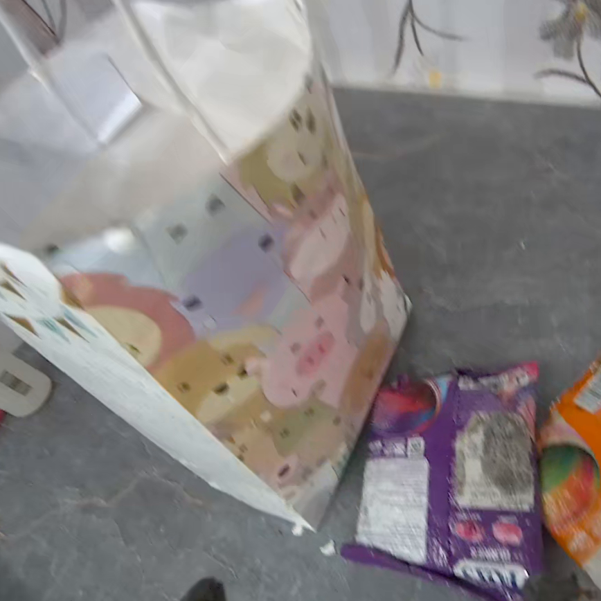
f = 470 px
For horizontal centring in the photo, must the purple packet travel left or right? Answer in JSON.
Answer:
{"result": "left"}
Would a 5.7 centimetres gap between the fingers be wide enough for the purple packet? Answer in JSON.
Answer:
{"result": false}
